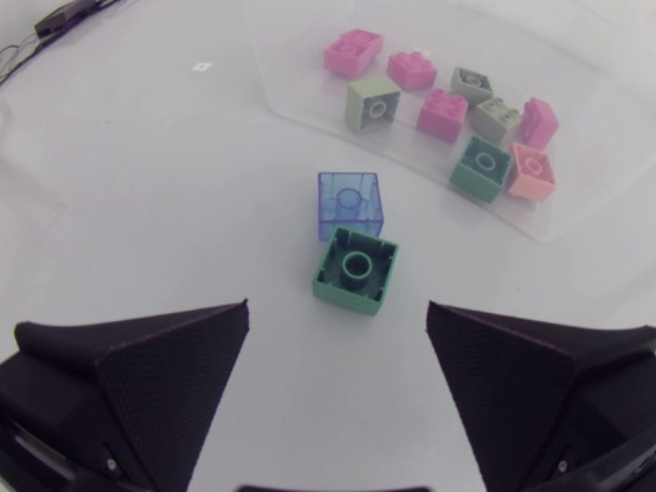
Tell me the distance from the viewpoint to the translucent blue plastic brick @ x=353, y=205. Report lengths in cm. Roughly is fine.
15 cm
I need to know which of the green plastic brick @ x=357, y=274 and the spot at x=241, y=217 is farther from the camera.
The spot at x=241, y=217
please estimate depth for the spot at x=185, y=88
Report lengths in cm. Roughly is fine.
24 cm
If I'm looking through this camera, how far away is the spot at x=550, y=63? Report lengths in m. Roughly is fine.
0.08 m
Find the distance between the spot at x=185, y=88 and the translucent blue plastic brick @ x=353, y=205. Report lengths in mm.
208 mm
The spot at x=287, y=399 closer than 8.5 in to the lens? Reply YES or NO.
YES
